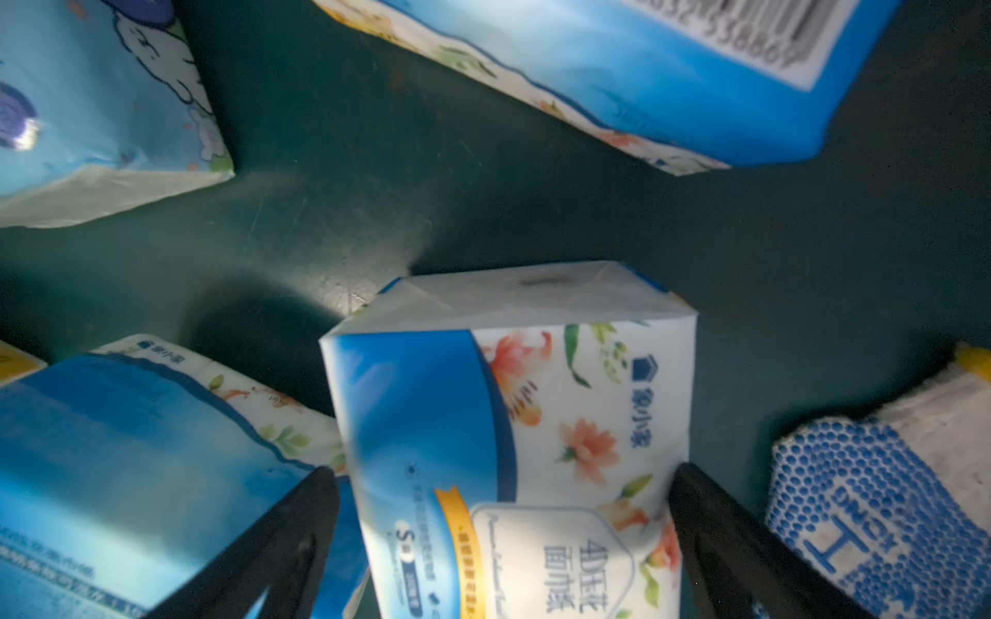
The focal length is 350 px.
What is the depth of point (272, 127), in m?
0.141
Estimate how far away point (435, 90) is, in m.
0.133
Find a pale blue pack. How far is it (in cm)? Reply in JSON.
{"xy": [153, 450], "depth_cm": 10.9}
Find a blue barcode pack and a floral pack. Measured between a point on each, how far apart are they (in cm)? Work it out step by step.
Blue barcode pack: pixel (707, 84), depth ≈ 6.6 cm
Floral pack: pixel (511, 381), depth ≈ 7.8 cm
Gap across the image ≈ 6.6 cm
Depth gap = 7.8 - 6.6 = 1.2 cm
Straight-line distance = √(gap across the image² + depth gap²) = √(6.6² + 1.2²) = 6.7 cm
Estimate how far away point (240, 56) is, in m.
0.135
